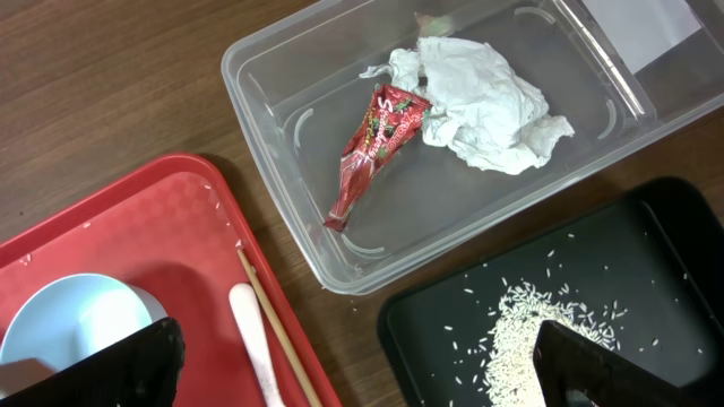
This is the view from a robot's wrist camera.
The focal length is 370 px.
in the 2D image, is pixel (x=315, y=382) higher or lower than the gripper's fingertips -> lower
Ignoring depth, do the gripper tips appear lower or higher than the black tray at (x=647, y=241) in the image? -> lower
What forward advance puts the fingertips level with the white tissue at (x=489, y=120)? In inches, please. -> approximately 8.0 inches
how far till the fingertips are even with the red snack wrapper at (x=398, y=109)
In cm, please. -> approximately 25.0 centimeters
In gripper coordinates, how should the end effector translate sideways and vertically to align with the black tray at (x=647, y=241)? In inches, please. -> 9.7 inches right / 3.5 inches down
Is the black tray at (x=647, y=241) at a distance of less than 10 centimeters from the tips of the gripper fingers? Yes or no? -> no
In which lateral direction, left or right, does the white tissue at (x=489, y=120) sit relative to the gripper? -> right
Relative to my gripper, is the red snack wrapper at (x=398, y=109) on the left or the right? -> right
